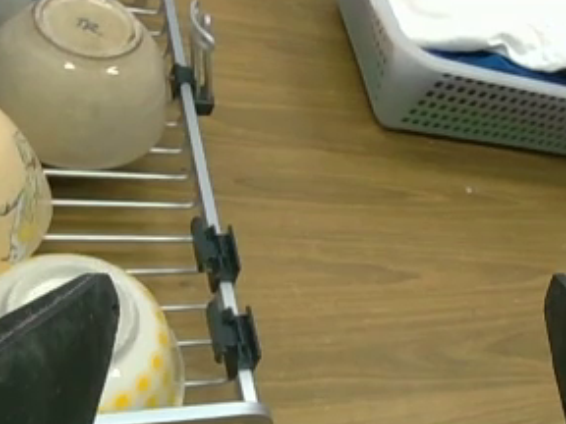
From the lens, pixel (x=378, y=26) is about 62.7 centimetres away.
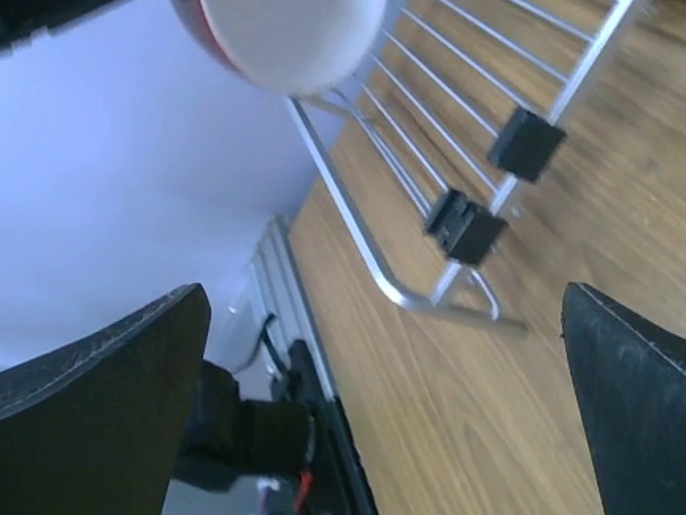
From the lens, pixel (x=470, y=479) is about 38.2 centimetres away.
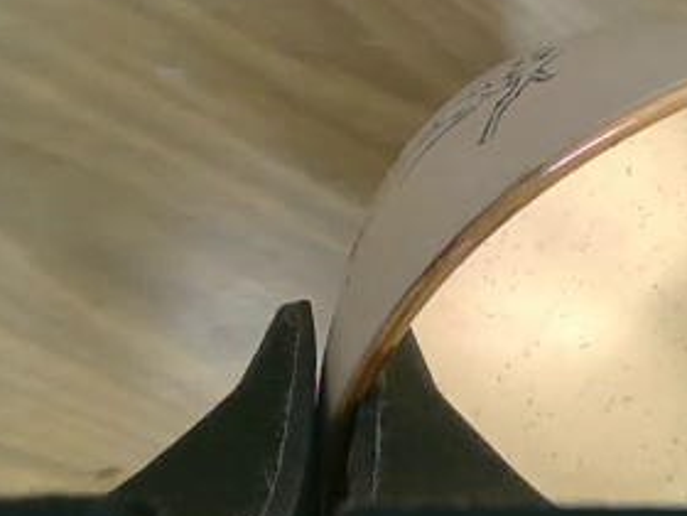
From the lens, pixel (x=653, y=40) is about 11.5 centimetres away.
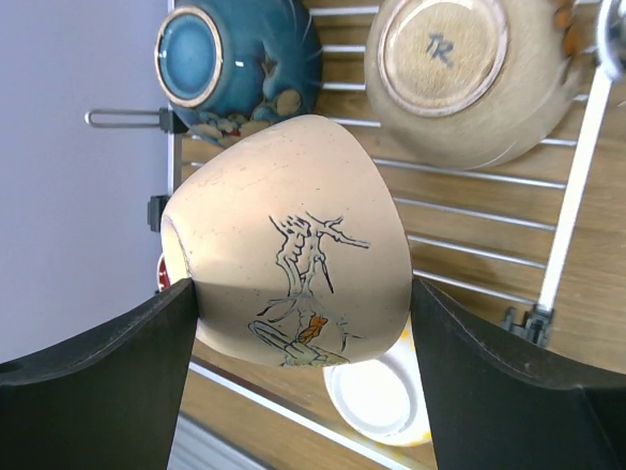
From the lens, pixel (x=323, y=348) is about 14.2 centimetres away.
